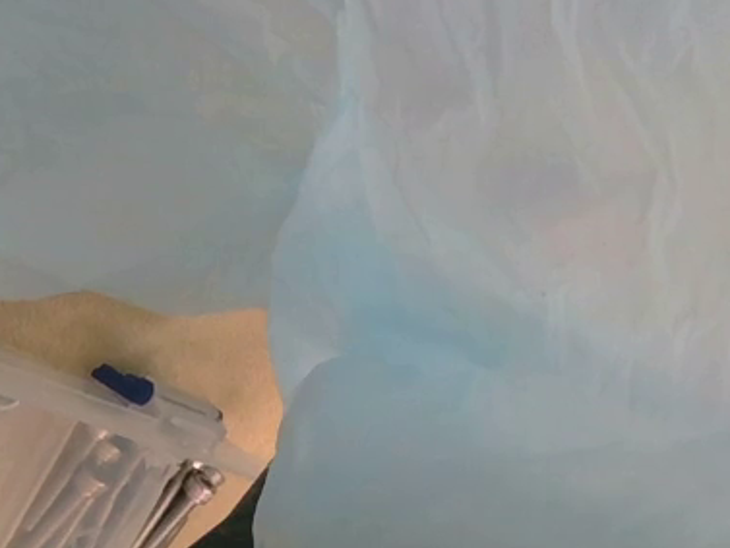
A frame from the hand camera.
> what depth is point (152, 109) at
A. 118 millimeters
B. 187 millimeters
B. 187 millimeters
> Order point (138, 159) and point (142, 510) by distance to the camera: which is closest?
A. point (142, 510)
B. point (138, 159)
B. point (138, 159)
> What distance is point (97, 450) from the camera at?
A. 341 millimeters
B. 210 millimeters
B. 210 millimeters
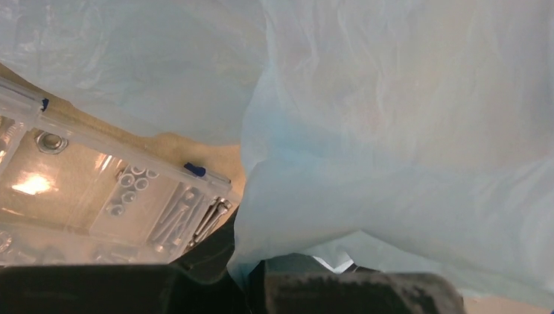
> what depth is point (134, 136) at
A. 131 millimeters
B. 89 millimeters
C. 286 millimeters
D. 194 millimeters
D. 194 millimeters
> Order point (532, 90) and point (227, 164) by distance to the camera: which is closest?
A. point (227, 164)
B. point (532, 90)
B. point (532, 90)
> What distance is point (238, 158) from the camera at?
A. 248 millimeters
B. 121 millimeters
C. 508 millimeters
A. 248 millimeters
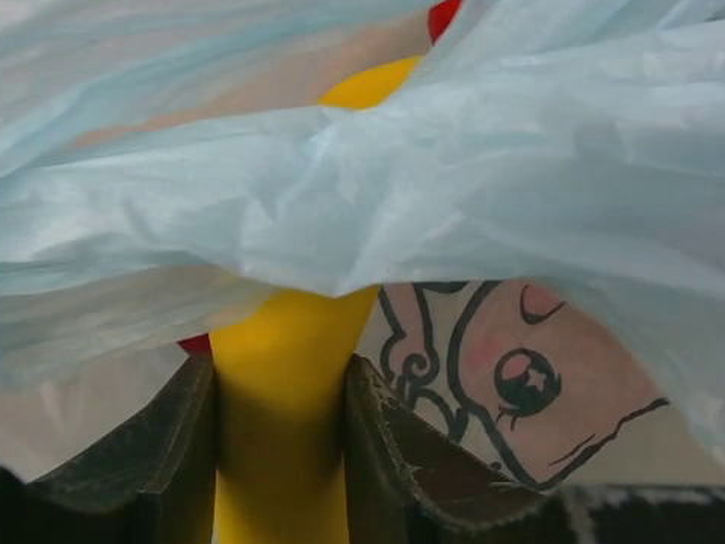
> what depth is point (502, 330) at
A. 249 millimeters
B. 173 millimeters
A. 249 millimeters
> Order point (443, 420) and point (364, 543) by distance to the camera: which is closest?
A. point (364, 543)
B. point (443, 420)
A. point (364, 543)
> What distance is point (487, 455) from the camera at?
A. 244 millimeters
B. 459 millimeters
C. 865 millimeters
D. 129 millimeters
A. 244 millimeters
